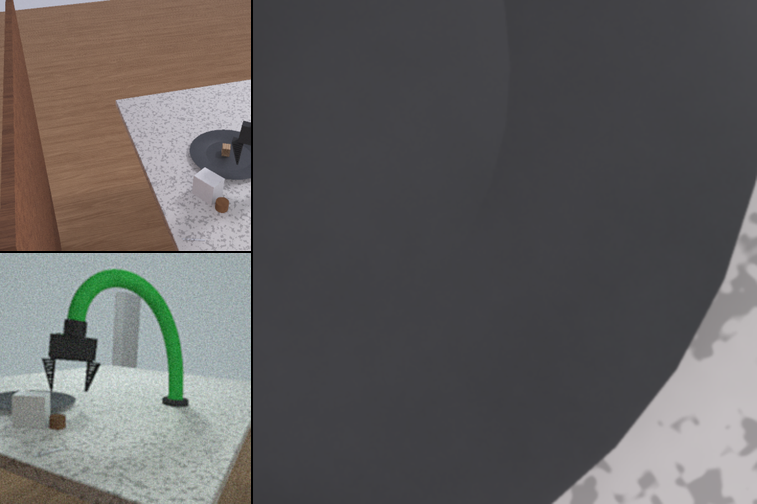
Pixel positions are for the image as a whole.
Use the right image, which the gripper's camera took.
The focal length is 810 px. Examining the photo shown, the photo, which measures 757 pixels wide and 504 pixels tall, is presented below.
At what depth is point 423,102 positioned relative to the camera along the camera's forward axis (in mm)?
187

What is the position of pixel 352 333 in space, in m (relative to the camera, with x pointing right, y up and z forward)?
(-0.037, -0.020, 0.200)

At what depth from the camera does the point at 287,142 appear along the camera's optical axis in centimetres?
19.3

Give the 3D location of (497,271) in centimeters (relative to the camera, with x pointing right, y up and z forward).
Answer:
(-0.2, -0.5, 18.9)

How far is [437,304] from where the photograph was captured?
194 millimetres

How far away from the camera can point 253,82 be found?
0.191 meters

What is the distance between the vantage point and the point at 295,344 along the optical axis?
0.202m

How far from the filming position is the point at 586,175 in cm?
18.0

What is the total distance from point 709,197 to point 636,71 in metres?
0.031

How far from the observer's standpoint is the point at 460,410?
19.3 centimetres

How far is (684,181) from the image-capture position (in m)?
0.175

